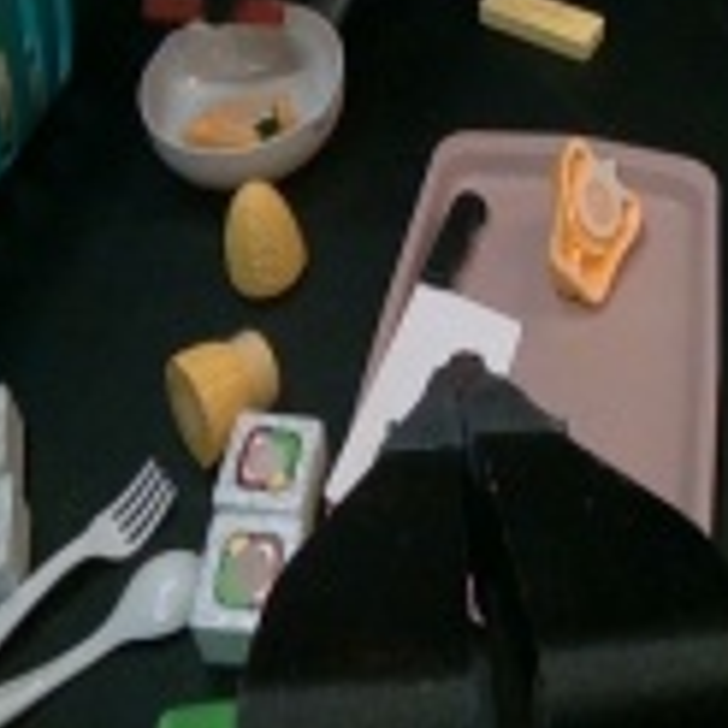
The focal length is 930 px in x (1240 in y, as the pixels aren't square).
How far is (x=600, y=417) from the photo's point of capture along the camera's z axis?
41.3cm

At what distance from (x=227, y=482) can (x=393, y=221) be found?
166mm

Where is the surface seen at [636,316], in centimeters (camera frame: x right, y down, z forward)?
(13.2, -1.7, 44.0)

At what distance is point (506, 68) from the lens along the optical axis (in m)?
0.560

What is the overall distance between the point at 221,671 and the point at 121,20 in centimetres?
39.4

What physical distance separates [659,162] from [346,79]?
0.652 feet

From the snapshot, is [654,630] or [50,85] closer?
[654,630]

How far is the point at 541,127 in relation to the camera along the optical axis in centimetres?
52.7

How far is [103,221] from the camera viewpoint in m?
0.531

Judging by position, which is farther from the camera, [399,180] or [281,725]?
[399,180]

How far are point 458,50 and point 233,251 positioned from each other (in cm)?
19.5

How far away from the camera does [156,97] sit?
1.784 ft

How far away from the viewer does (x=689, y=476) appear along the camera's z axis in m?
0.386

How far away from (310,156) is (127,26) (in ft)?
0.634

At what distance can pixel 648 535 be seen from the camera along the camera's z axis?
0.078 metres

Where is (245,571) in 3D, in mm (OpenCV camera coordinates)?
(-44, 59, 364)

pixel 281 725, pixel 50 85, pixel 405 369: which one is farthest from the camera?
pixel 50 85

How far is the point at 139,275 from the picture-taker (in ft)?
1.654

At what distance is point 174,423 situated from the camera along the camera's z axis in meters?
0.449

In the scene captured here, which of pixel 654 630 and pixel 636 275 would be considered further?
pixel 636 275

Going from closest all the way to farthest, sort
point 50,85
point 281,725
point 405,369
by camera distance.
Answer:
point 281,725 < point 405,369 < point 50,85

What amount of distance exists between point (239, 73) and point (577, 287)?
0.240 metres

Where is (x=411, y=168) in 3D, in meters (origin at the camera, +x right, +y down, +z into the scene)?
(0.027, -0.084, 0.522)
